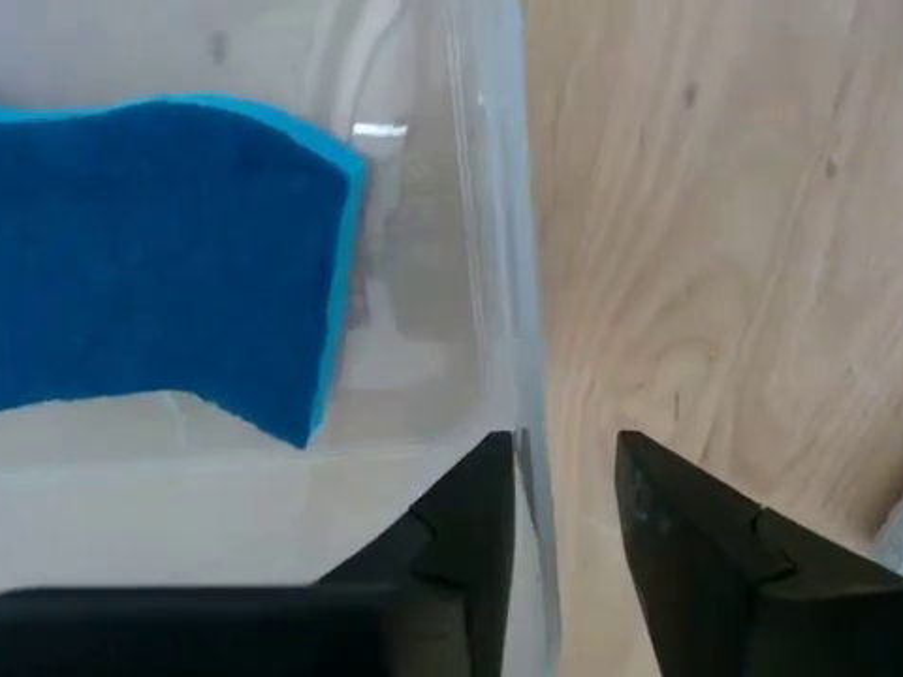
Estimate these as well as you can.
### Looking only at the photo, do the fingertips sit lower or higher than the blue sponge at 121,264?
Lower

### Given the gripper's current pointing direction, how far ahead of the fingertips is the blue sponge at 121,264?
0.036 meters

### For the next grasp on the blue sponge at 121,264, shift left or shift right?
Left

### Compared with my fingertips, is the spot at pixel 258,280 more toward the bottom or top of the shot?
Top

